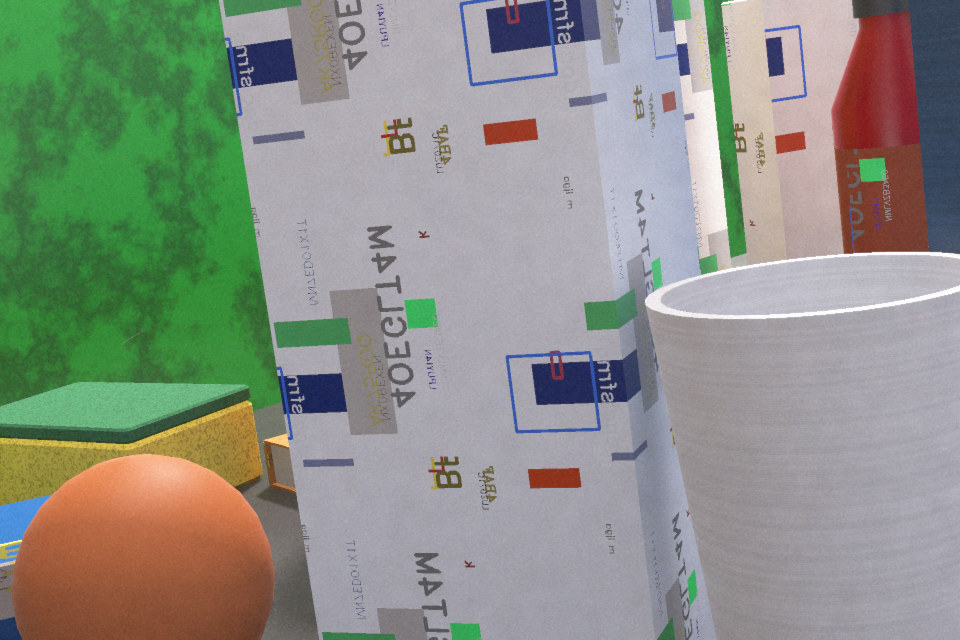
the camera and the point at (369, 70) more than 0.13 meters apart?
Yes.
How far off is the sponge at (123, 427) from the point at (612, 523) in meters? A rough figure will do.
0.30 meters.
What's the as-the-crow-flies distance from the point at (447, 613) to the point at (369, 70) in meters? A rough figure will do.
0.12 meters.
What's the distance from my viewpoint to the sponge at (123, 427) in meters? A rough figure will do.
0.56 meters.
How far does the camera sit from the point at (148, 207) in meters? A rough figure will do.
1.06 meters.
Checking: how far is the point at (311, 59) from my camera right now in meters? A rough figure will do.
0.31 meters.
